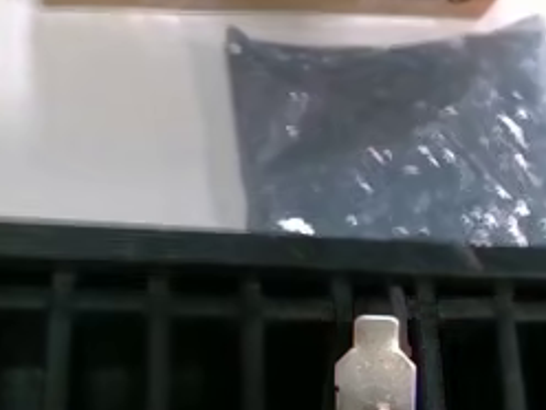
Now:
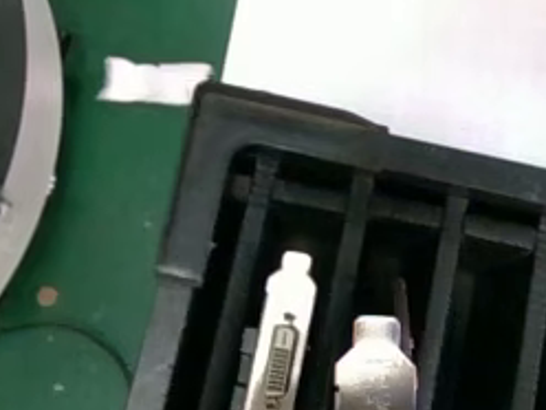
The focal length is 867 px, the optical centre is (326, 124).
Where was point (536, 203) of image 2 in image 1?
[135, 262]
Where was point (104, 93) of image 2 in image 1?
out of view
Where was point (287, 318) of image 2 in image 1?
out of view
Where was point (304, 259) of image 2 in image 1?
out of view
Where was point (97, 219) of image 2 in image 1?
out of view
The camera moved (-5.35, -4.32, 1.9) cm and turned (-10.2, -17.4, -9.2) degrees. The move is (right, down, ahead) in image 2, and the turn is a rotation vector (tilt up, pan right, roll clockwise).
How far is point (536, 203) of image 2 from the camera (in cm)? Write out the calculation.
Same point in image 1: (135, 262)
Lens distortion: small
Without the rotation = (135, 262) rotated by (10.2, 17.4, 9.2) degrees = (395, 94)
Disparity in x = 395 - 536 = -141 px
Pixels from centre = 395 - 326 = 69 px
Depth = (focal length * move right - pixels from centre * move ahead) / disparity = (867 * (-5.35) - 69 * 1.9) / (-141) = (-4638.45 - 131.1) / (-141) = -4769.55 / (-141) = 33.8 cm
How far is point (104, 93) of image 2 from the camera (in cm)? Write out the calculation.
Same point in image 1: out of view, so can't triangulate
Depth: about 120.2 cm
